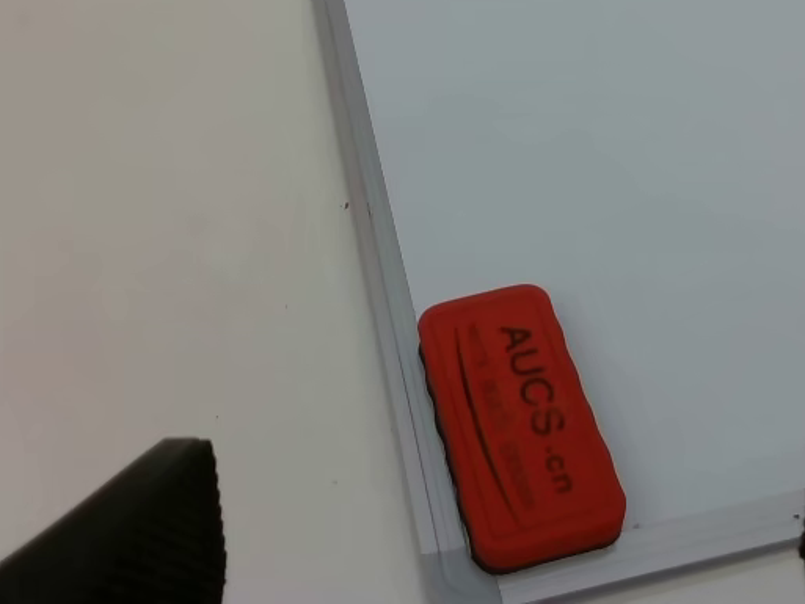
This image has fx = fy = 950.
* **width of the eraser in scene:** 0.057 m.
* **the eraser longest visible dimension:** 0.110 m.
